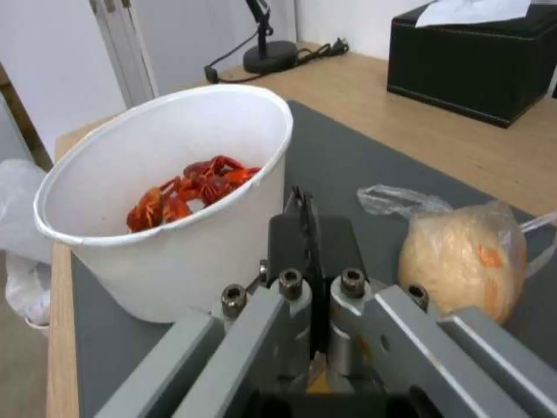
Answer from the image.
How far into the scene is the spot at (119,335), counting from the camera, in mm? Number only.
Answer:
242
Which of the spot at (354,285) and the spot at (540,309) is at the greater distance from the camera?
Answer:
spot at (540,309)
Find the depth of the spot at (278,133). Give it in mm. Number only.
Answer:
298
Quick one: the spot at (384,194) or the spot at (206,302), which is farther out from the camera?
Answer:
spot at (384,194)
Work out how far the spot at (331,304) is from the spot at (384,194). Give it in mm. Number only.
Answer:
261
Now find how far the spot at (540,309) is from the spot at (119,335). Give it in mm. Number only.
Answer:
338
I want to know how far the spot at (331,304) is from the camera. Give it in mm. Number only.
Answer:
91
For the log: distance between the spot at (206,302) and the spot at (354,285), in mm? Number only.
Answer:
182
